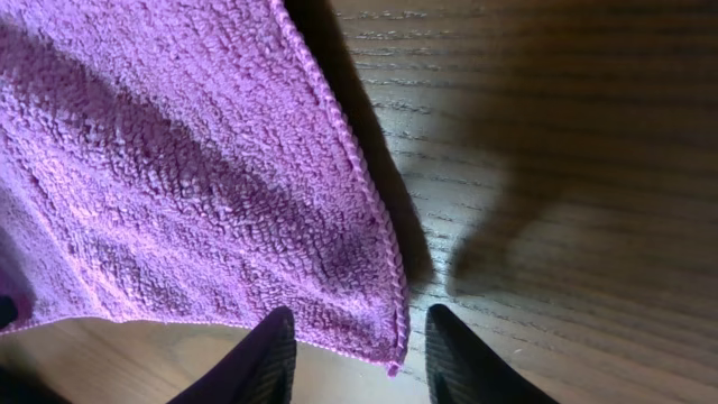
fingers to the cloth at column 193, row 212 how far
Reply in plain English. It's 5.9 centimetres.
